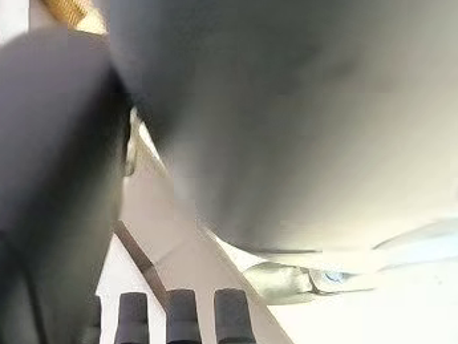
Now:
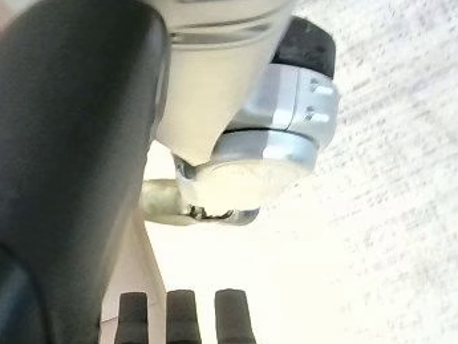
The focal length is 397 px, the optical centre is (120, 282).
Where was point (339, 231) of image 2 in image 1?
out of view
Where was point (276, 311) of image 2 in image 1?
out of view
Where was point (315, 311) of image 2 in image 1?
out of view
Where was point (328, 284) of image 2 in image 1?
out of view
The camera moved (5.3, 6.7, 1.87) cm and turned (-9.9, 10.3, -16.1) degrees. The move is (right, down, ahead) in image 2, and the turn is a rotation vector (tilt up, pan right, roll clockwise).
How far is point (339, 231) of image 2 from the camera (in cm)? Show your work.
Match in image 1: out of view, so can't triangulate
Estimated depth ~ 56.1 cm
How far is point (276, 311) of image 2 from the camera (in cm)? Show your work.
Match in image 1: out of view, so can't triangulate
Estimated depth ~ 59.4 cm
